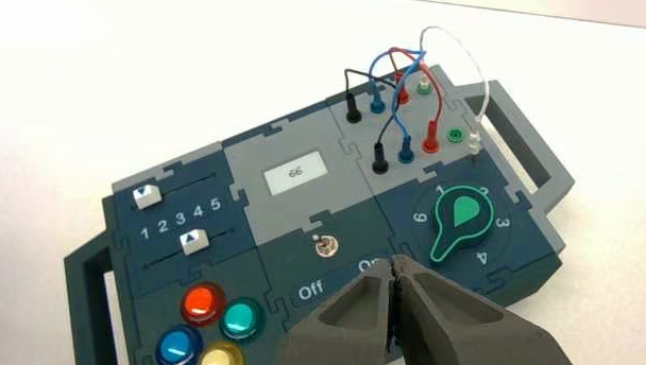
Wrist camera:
closer one? the spot at <283, 13> / the spot at <368, 195> -> The nearer one is the spot at <368, 195>.
Can you measure the spot at <132, 233> to the spot at <368, 195>? -> About 0.191 meters apart.
Could you estimate how far the spot at <367, 156> is from the camera? -> Close to 0.376 meters.
Checking: how far is the spot at <487, 194> from my camera right now? -> Its depth is about 0.340 meters.
Tell me the distance from the camera to the spot at <132, 233>. -> Estimated at 0.376 meters.
Could you estimate how far the spot at <366, 96> is from the camera? -> Close to 0.410 meters.
